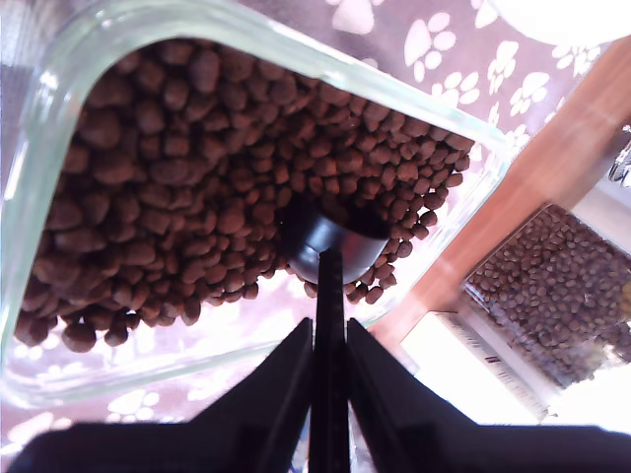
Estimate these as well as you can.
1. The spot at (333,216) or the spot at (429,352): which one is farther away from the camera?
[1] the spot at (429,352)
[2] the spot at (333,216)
1
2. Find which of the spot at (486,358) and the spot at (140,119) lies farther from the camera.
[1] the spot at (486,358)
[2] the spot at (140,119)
1
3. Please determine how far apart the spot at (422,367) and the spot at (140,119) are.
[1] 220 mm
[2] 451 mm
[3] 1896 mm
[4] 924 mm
2
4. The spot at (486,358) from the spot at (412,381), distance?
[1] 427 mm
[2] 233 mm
1
